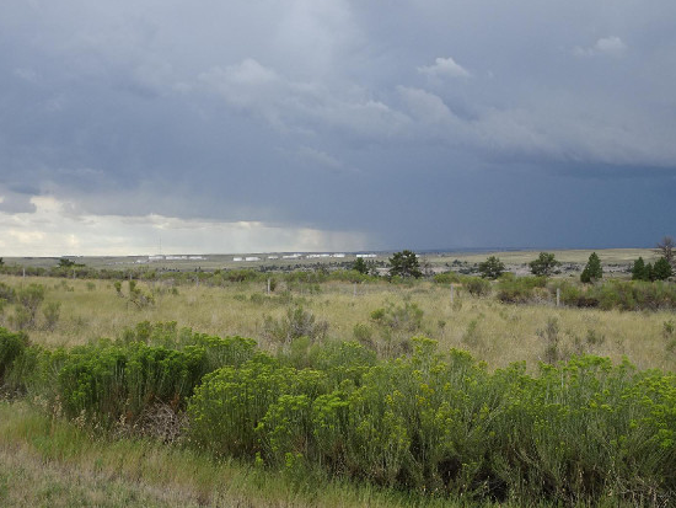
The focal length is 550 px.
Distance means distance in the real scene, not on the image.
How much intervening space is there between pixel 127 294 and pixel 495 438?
2854cm

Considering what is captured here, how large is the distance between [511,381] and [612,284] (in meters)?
28.1

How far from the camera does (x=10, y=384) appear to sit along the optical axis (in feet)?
29.0

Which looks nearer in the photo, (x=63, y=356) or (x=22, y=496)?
(x=22, y=496)

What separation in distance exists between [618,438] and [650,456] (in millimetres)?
326

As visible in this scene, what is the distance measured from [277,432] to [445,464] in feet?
5.42

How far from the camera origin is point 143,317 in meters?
19.3

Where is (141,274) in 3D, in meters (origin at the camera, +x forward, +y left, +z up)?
(57.71, 20.69, -2.23)

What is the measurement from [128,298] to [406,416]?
75.6 ft

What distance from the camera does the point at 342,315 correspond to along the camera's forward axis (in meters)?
20.8

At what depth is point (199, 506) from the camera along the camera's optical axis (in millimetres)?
4413

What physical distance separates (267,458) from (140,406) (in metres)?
2.20

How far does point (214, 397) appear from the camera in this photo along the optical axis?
600cm

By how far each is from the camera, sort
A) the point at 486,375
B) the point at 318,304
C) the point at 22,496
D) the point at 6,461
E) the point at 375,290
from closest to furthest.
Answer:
the point at 22,496 < the point at 6,461 < the point at 486,375 < the point at 318,304 < the point at 375,290

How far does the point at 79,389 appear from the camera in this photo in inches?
275

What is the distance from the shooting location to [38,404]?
7344 millimetres

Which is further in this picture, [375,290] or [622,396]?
[375,290]

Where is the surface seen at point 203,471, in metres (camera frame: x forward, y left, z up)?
(5.13, 1.27, -2.05)

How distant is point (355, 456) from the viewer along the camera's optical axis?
5.10 metres

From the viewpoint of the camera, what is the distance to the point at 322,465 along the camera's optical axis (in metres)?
5.30

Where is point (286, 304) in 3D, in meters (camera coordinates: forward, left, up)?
(24.75, 2.31, -2.28)

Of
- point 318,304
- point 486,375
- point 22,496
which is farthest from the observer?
point 318,304
